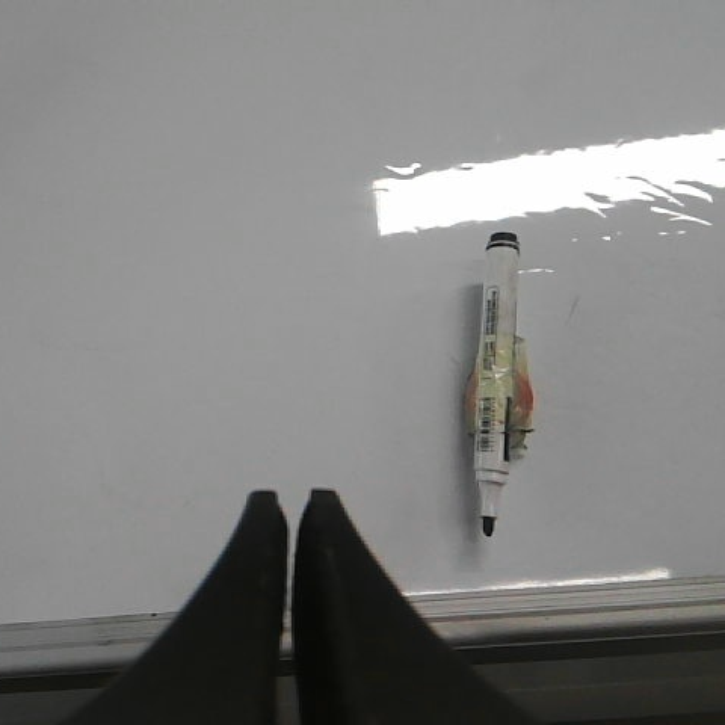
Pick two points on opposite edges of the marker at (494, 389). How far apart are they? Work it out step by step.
Actual size ≈ 13.5 cm
Edge pixels: (490, 535), (500, 233)
Apparent size = √((500 − 490)² + (535 − 233)²) = 302 px
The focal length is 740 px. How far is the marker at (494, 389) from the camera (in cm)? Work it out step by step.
Distance from the camera = focal length × actual size / apparent size = 740 × 13.5 / 302 = 33.1 cm
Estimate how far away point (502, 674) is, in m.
0.32
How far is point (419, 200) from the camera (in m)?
0.39
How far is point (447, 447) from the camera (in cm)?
34.0
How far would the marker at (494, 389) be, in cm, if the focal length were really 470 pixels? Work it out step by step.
Distance from the camera = focal length × actual size / apparent size = 470 × 13.5 / 302 = 21.0 cm
